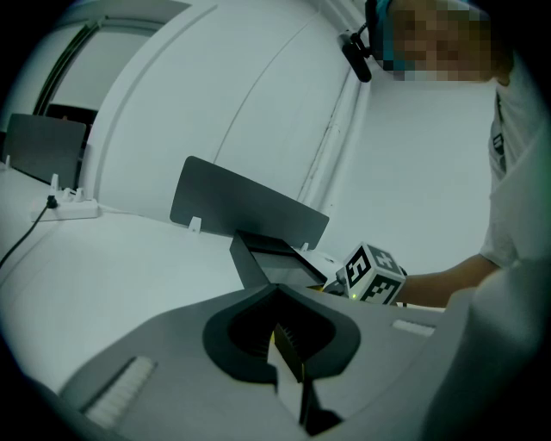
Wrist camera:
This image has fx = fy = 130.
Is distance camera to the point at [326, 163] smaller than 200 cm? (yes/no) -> Yes.
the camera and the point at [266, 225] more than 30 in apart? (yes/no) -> No.
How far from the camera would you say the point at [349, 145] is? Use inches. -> Roughly 32 in from the viewpoint.
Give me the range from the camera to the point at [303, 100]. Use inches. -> I'd estimate 23 in.
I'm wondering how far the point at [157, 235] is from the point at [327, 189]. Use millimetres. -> I get 948 mm.
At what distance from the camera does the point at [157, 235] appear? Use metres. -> The camera is 0.31 m from the point at [157, 235].
